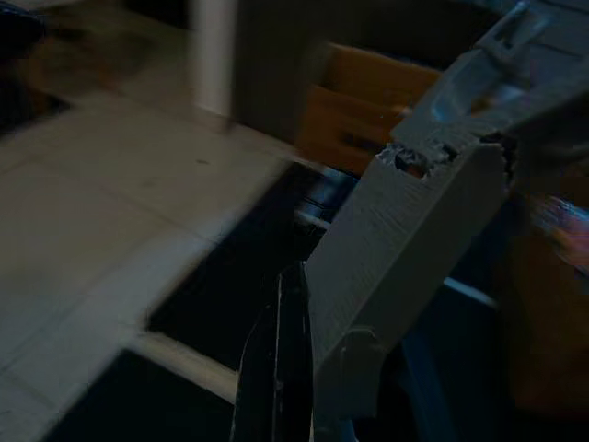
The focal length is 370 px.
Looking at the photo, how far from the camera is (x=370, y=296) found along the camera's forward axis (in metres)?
0.062

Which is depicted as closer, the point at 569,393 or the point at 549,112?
the point at 549,112

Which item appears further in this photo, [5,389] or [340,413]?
[5,389]

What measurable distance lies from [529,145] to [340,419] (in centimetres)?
6.6

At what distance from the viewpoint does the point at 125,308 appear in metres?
0.905

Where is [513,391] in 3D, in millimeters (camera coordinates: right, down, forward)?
(505, 405, 857)

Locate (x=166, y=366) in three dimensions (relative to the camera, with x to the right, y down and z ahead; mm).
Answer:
(-277, 320, 793)

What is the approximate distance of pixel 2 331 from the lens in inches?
32.97

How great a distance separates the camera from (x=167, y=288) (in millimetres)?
936

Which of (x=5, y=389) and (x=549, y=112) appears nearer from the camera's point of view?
(x=549, y=112)

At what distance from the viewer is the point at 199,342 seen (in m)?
0.839

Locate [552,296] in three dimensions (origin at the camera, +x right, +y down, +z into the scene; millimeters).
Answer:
(559, 173, 806)

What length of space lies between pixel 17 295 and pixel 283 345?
3.525 ft

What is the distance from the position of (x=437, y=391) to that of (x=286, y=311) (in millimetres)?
30

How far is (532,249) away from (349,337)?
1003 mm

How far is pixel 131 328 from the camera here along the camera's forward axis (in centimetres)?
85.6

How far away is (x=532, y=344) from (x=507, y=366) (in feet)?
0.328

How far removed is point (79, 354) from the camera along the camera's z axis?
82.4 cm

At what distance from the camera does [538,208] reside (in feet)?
2.935

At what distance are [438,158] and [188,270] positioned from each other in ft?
3.209

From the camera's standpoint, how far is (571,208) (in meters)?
0.860
